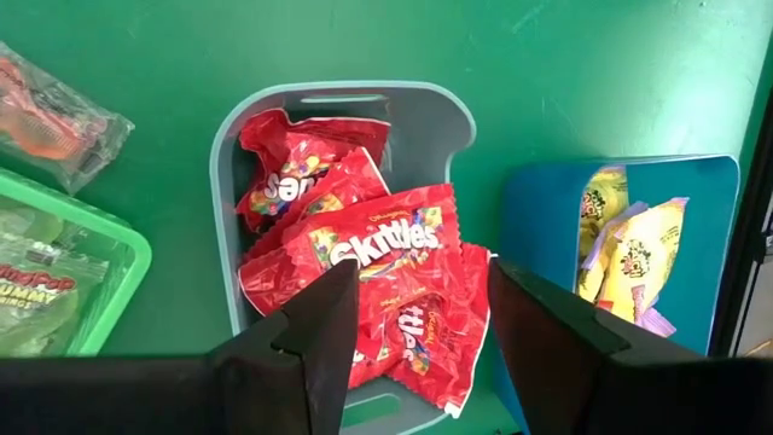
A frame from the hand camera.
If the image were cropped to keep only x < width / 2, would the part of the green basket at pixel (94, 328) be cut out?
no
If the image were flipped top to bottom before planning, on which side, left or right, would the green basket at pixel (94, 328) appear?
left
